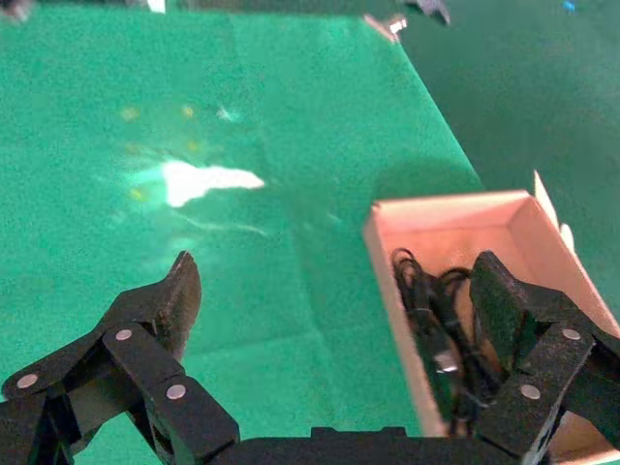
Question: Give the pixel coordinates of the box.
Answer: 464,217

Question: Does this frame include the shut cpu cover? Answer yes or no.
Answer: no

